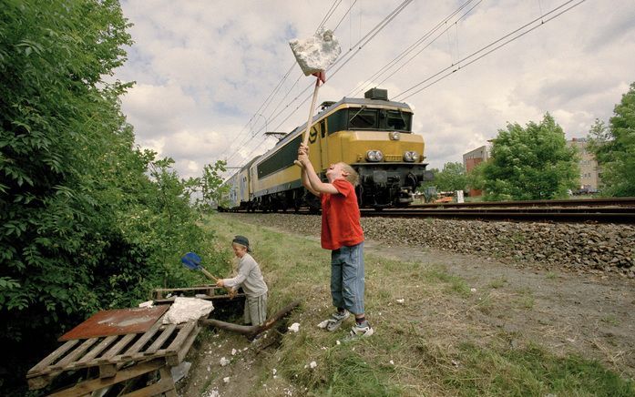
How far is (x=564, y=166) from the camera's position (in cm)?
2492

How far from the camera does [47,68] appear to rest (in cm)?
281

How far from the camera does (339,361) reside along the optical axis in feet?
9.36

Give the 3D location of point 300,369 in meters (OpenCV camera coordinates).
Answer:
(-0.15, 1.49, 2.97)

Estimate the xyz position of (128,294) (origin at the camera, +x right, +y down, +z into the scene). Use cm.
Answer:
(-265, 135, 477)

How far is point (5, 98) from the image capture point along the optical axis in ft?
8.97

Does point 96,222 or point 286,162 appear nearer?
point 96,222

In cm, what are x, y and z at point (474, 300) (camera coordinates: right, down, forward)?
(175, 114, 381)

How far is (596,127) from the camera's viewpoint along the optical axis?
26.7m

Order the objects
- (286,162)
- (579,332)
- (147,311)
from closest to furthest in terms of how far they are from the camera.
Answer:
(579,332) < (147,311) < (286,162)

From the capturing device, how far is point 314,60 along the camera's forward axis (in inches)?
137

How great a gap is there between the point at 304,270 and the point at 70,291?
3181 millimetres

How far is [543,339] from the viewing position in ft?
9.32

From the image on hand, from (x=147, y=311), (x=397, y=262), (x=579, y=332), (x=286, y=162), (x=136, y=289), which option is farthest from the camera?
(x=286, y=162)

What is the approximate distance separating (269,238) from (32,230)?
22.5 feet

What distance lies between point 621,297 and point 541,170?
1049 inches

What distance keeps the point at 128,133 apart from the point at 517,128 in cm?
2948

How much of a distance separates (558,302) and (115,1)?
27.5ft

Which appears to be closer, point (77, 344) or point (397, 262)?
point (77, 344)

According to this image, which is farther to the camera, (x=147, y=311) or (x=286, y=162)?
(x=286, y=162)

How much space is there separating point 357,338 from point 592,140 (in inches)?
1279

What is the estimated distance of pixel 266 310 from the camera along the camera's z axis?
4715 mm

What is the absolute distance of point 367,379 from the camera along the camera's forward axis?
2578mm
